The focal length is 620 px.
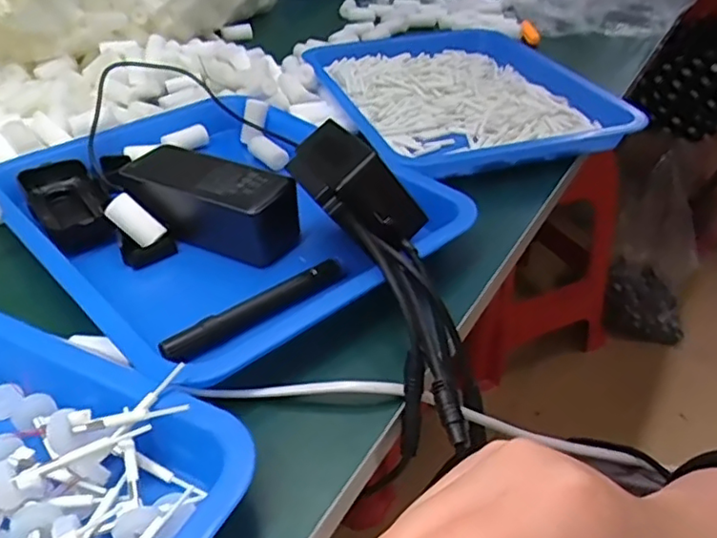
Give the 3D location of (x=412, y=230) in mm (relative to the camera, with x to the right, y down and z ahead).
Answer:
(36, -26, 420)

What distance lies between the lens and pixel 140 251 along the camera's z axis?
445mm

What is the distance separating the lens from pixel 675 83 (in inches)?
58.00

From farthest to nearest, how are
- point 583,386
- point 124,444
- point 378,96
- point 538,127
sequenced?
1. point 583,386
2. point 378,96
3. point 538,127
4. point 124,444

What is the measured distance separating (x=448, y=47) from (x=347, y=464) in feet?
1.939

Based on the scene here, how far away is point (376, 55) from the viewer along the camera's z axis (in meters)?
0.743

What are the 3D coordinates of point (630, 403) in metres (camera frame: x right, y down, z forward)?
(0.605, 0.300, 1.379)

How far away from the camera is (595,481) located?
6.02 inches

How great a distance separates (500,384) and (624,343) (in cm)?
36.0

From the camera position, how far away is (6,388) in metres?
0.339

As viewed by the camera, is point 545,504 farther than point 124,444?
No

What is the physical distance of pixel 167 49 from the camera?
2.374 feet

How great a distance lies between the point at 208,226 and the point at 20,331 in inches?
5.76

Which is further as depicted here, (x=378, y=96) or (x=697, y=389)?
(x=697, y=389)

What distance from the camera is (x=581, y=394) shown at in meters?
1.351

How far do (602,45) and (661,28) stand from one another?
0.309ft

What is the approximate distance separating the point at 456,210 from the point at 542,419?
3.234 feet

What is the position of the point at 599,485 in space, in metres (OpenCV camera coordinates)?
(0.059, 0.053, 0.153)

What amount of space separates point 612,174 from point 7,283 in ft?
3.465

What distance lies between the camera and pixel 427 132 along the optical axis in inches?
23.64

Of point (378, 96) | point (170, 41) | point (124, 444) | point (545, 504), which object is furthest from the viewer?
point (170, 41)

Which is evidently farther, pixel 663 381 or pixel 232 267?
pixel 663 381

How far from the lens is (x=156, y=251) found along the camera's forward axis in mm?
449
